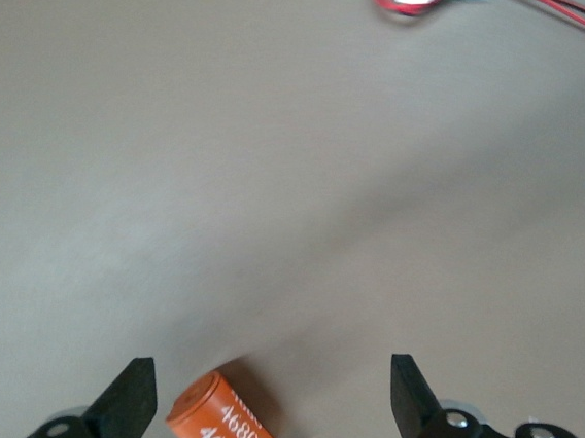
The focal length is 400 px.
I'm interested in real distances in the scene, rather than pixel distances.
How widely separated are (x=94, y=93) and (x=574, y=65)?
303 millimetres

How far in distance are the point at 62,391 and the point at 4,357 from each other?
5.1cm

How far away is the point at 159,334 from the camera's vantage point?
11.64 inches

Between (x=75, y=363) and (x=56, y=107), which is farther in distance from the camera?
(x=75, y=363)

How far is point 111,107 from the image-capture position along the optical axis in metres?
0.265

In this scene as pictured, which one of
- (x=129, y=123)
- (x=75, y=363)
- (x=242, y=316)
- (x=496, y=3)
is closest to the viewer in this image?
(x=496, y=3)

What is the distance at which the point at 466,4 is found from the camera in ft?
0.764

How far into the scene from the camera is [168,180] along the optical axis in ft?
0.891

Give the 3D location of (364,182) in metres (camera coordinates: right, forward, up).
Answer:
(0.047, 0.260, 0.024)

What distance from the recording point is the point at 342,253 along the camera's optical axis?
0.270 m

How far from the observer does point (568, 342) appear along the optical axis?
0.877 ft

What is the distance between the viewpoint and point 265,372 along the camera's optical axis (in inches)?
11.57

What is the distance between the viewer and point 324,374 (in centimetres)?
28.9

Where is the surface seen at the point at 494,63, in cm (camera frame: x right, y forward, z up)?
(12.3, 23.8, 9.5)

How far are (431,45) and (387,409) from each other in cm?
25.1

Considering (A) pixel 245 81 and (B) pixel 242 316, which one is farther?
(B) pixel 242 316

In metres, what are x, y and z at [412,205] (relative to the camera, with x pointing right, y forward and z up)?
(0.079, 0.259, 0.009)

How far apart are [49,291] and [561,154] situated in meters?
0.364

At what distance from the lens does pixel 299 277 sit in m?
0.276

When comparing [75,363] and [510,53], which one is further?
[75,363]

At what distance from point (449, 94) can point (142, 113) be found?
0.649 ft

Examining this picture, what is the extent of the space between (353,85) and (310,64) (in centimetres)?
3.0

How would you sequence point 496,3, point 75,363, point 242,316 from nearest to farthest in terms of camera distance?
1. point 496,3
2. point 242,316
3. point 75,363
